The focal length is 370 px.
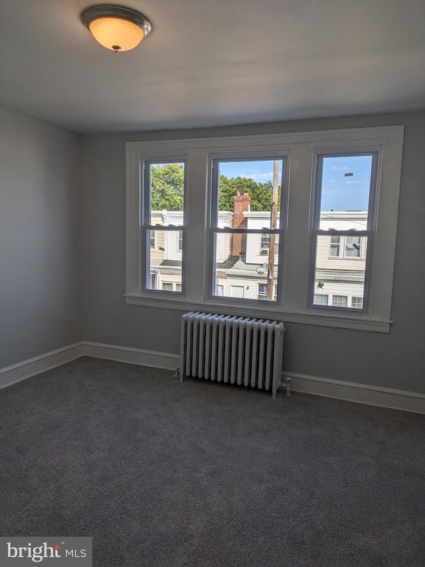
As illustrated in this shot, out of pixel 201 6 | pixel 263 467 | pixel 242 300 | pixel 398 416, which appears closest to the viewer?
pixel 201 6

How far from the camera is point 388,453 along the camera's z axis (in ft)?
8.77

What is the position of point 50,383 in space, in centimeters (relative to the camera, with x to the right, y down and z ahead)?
(-163, 100, 374)

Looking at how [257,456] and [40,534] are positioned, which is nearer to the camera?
[40,534]

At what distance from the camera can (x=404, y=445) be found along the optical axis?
2.79 meters

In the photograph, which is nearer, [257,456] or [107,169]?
[257,456]

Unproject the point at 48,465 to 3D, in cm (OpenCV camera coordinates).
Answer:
(-106, 118, 240)

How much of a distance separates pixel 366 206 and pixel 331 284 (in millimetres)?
795

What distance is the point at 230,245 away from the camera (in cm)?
397

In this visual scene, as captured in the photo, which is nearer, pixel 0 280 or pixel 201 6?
pixel 201 6

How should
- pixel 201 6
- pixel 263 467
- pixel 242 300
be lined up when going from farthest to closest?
pixel 242 300
pixel 263 467
pixel 201 6

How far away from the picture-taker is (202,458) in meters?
2.56

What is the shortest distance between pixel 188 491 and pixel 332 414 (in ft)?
5.23

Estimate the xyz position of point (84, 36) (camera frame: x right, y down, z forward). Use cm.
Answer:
(-73, -140, 210)

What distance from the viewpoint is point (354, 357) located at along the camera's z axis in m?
3.54

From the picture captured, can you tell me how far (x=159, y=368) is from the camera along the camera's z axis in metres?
4.26

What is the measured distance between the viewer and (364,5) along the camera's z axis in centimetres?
177

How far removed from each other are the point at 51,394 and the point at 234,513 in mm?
2191

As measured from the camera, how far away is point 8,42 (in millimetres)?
2217

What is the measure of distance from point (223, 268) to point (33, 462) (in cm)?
246

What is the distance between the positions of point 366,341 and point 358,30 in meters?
2.51

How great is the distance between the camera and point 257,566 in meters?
1.72

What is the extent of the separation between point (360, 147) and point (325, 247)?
95cm
